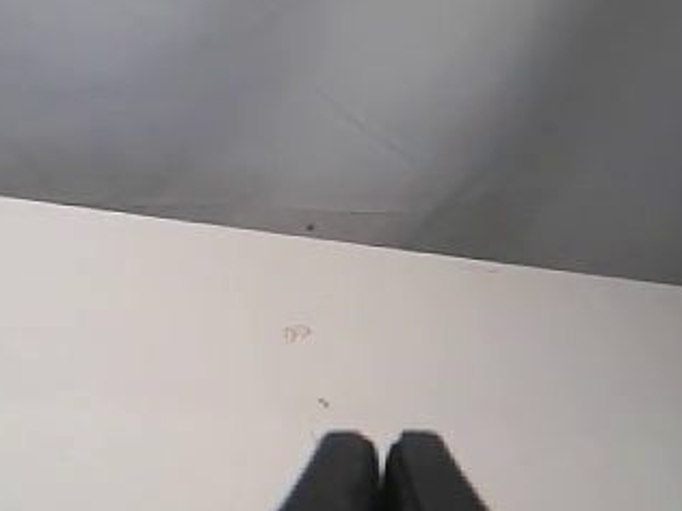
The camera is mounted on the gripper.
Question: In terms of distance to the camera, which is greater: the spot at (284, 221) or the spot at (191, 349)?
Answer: spot at (284, 221)

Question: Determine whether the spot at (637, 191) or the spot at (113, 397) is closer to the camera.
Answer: spot at (113, 397)

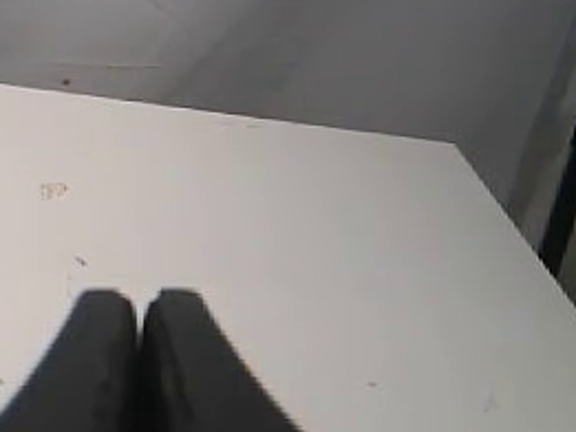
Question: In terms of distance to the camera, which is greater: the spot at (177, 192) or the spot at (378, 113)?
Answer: spot at (378, 113)

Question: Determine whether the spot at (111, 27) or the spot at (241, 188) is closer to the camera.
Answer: spot at (241, 188)

